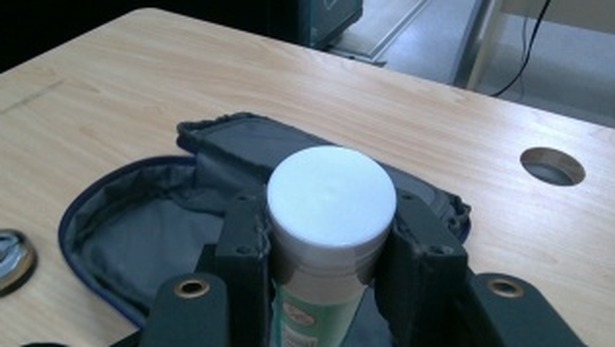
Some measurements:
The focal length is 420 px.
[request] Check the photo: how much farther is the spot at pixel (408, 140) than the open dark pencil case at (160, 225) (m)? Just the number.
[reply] 0.096
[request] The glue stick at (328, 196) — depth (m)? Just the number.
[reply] 0.084
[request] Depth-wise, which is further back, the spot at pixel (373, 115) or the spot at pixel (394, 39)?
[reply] spot at pixel (394, 39)
